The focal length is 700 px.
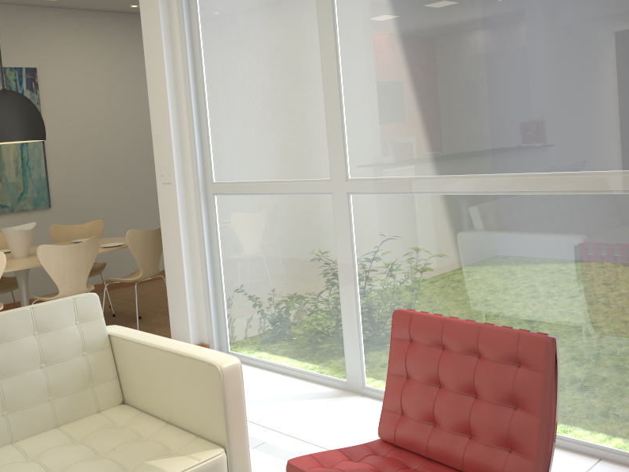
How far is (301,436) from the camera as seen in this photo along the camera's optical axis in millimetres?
3691

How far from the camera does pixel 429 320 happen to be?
2.68m

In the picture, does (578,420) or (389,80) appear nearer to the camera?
(578,420)

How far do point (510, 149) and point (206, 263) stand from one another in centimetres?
252

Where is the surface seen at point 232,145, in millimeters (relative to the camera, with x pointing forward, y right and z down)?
(4736, -560, -617)

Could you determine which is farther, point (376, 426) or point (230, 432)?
point (376, 426)

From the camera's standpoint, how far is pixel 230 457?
2590mm

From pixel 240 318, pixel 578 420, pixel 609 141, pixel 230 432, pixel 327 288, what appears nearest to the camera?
pixel 230 432

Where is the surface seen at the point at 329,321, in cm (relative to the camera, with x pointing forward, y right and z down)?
(432, 9, 52)

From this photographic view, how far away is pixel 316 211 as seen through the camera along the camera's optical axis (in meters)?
4.26

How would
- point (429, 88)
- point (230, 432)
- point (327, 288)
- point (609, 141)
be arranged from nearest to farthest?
1. point (230, 432)
2. point (609, 141)
3. point (429, 88)
4. point (327, 288)

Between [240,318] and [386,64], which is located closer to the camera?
[386,64]

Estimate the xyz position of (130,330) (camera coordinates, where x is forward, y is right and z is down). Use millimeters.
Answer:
(3114, -809, 413)

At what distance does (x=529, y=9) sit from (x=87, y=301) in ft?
7.70

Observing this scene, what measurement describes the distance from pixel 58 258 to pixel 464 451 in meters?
3.86

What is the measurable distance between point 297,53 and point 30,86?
170 inches

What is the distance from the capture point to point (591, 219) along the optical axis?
3.05 metres

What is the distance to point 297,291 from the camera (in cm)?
449

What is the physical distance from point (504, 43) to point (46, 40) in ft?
19.0

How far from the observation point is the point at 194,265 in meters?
5.15

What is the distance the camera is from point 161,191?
5160mm

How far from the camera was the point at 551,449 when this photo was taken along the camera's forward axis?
2.34 m

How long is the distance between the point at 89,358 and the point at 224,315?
6.80ft
